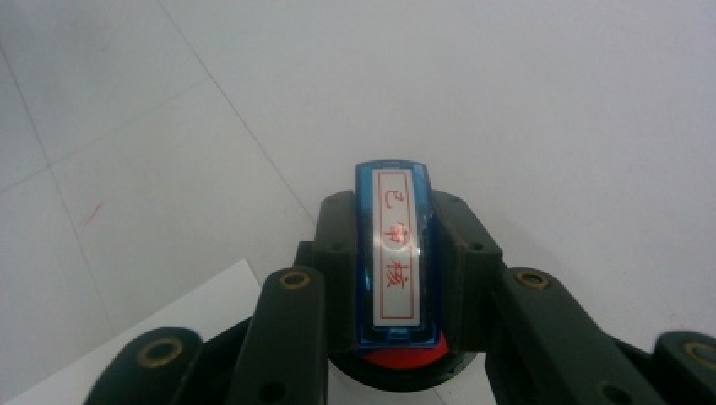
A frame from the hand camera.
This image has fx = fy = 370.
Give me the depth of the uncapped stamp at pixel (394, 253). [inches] 3.3 in
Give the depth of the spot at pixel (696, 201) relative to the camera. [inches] 6.0 in
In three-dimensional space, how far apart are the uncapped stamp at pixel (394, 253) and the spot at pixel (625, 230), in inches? 4.8 in
